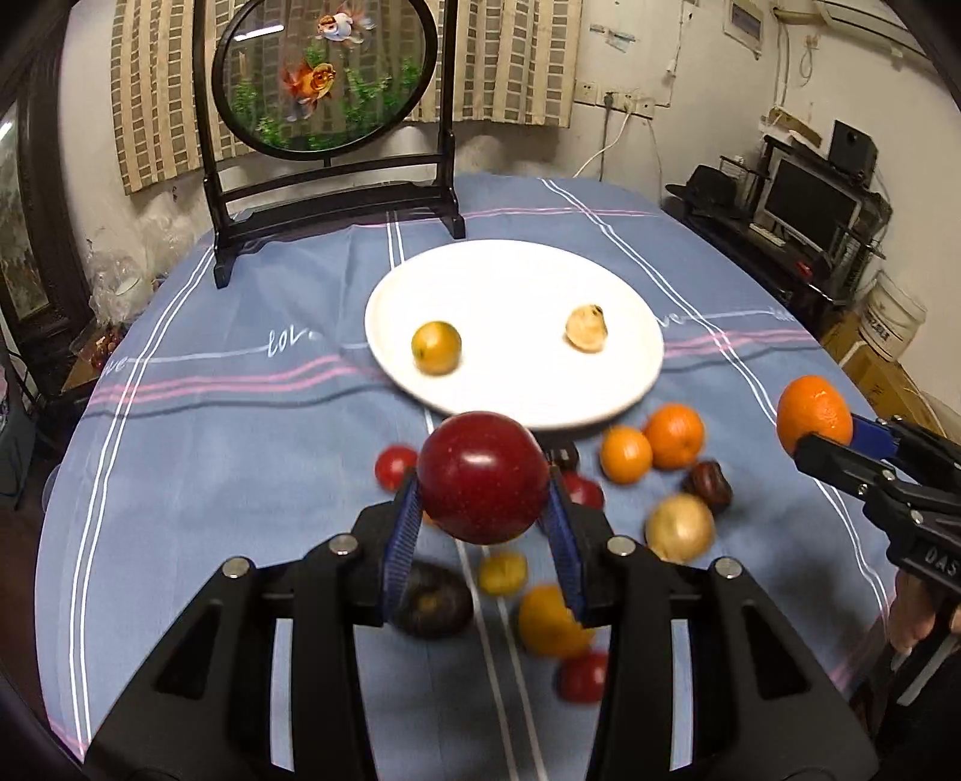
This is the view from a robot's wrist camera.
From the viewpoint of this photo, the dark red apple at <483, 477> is 9.4 centimetres away.
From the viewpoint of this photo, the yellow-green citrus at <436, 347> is 26.5 centimetres away.
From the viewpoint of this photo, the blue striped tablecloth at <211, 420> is 23.8 centimetres away.
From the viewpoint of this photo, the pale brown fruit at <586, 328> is 29.6 centimetres away.
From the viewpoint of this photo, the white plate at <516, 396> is 27.6 centimetres away.
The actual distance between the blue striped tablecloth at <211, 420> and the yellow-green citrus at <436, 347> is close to 19.5 centimetres.
